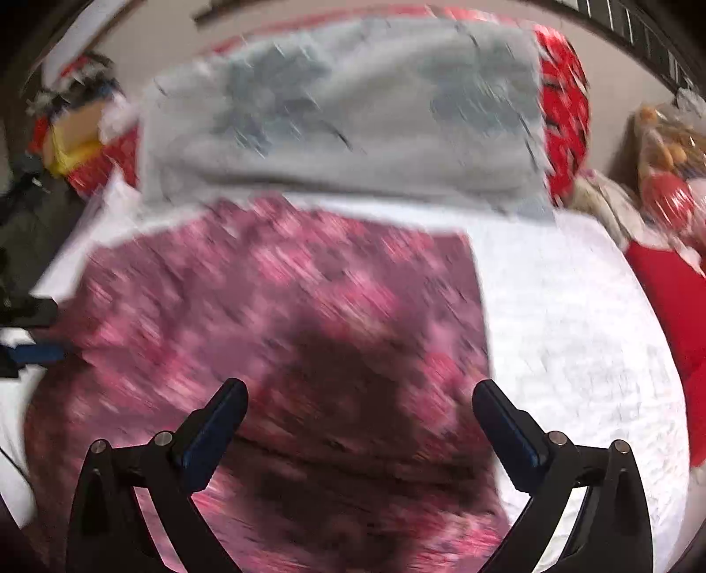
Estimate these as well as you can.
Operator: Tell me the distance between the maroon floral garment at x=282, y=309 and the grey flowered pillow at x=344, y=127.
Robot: I get 22.0 centimeters.
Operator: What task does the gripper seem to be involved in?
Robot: It seems to be handling or folding a floral cloth item laid out on a bed.
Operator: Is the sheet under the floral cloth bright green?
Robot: No, the sheet under the floral cloth is white.
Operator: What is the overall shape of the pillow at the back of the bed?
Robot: Roughly rectangular
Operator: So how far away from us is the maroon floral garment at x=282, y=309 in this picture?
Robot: Close to 19.1 centimeters.
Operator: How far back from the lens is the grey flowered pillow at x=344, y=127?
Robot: The depth is 26.3 centimeters.
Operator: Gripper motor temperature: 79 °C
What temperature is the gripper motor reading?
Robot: The gripper motor is reading 79 °C.
